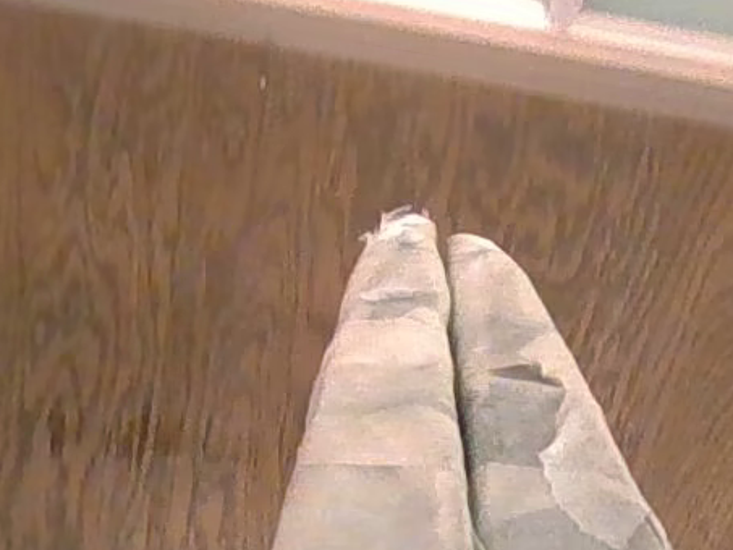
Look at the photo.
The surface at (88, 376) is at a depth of 25.8 inches.
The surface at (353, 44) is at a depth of 27.6 inches.
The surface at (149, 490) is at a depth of 25.3 inches.
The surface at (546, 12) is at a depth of 25.4 inches.
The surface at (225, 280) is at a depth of 26.6 inches.
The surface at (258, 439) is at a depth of 25.7 inches.
